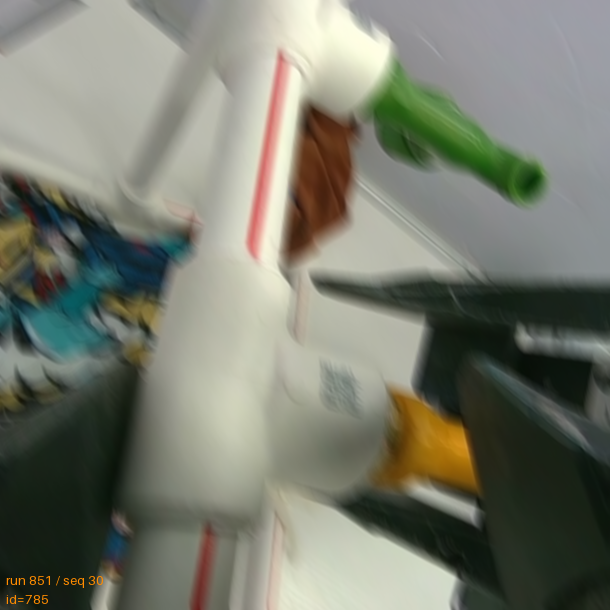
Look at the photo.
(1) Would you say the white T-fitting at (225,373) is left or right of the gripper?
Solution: Left.
